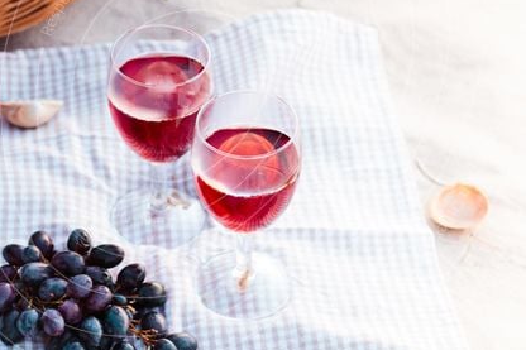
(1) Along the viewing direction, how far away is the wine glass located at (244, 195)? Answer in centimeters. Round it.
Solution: 119 centimeters
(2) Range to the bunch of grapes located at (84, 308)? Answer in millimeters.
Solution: 1260 millimeters
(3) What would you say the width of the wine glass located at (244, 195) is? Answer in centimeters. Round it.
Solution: 6 centimeters
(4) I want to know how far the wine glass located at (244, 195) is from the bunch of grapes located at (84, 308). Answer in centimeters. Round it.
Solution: 15 centimeters
